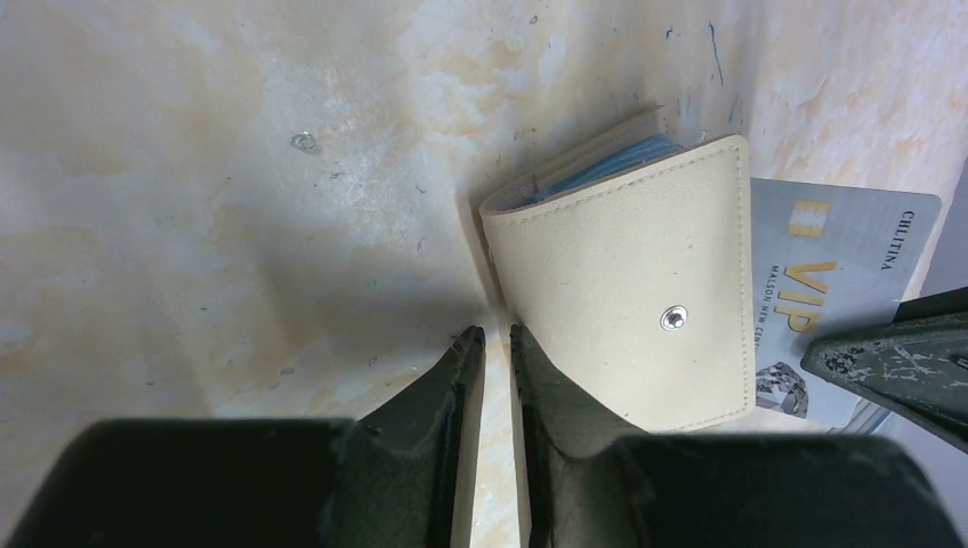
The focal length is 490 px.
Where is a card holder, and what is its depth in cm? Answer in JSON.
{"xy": [620, 254], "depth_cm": 13.7}
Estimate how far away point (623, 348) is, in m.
0.152
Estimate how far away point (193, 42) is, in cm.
9.0
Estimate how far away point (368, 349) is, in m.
0.133
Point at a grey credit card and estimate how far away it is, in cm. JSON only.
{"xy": [838, 234], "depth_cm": 14.0}
